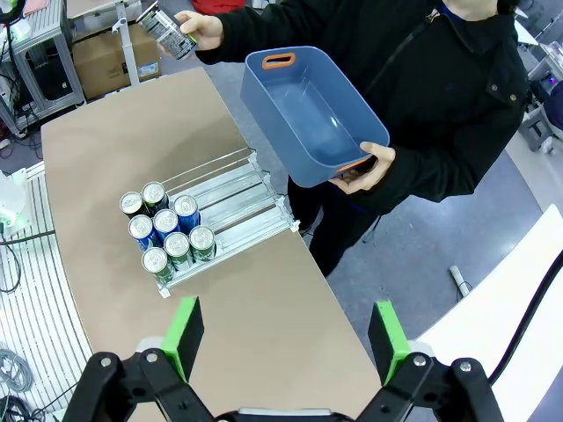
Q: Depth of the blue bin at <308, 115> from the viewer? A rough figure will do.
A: Approx. 68cm.
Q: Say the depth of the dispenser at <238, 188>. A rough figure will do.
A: Approx. 83cm.
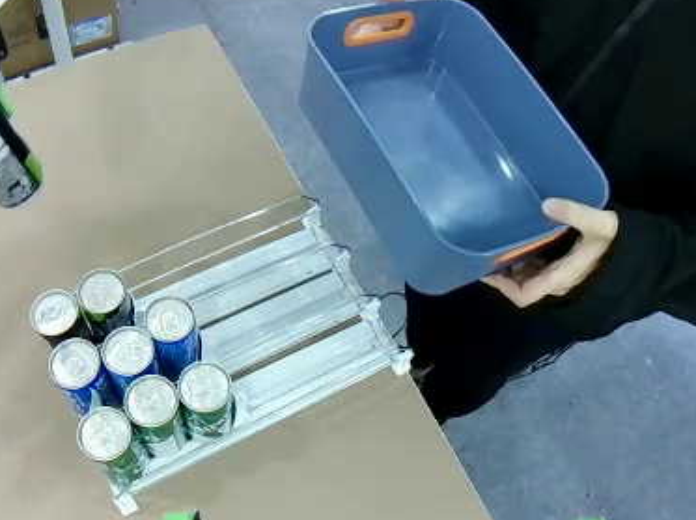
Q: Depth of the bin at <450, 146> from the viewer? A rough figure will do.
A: Approx. 70cm.
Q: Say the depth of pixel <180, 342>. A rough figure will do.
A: Approx. 64cm.
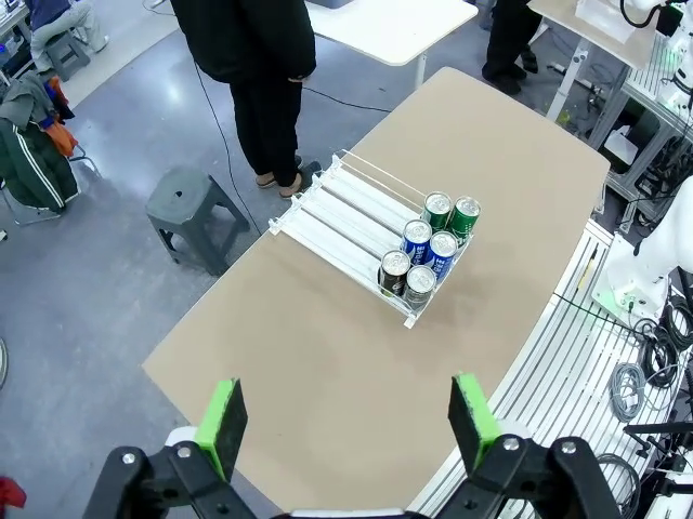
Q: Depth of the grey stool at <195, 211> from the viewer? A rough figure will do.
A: Approx. 145cm.
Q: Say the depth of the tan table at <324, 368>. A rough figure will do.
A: Approx. 74cm.
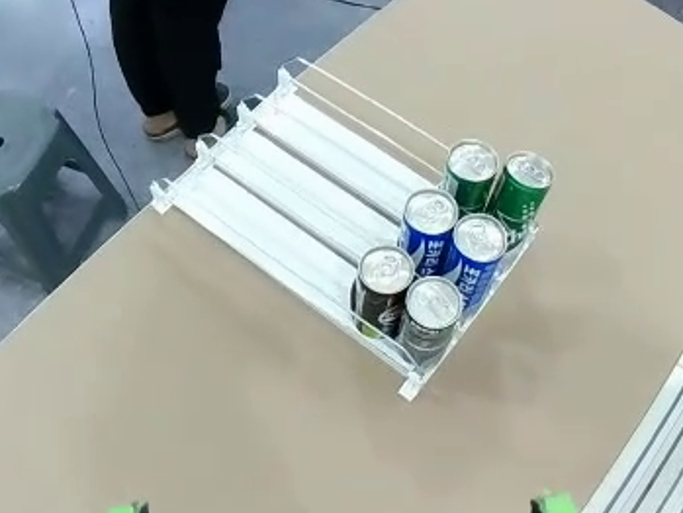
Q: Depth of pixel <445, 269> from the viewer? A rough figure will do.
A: Approx. 69cm.
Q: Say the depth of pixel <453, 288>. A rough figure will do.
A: Approx. 64cm.
